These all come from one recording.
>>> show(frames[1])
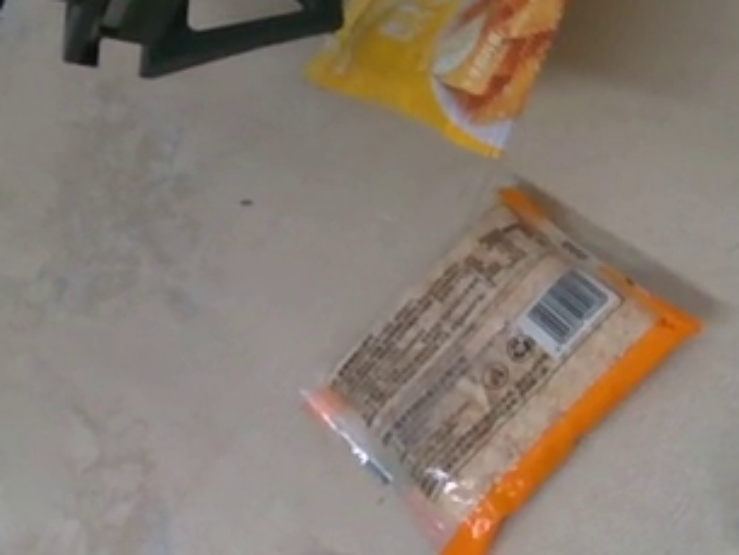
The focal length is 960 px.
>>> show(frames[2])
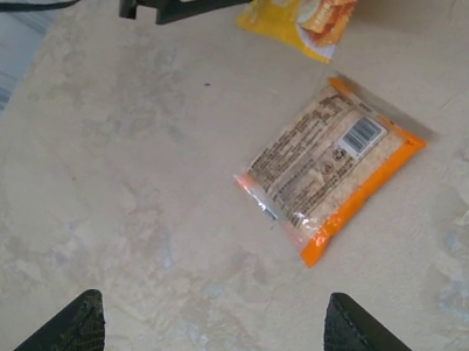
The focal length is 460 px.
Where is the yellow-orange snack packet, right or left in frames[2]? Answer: right
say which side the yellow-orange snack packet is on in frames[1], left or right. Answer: right
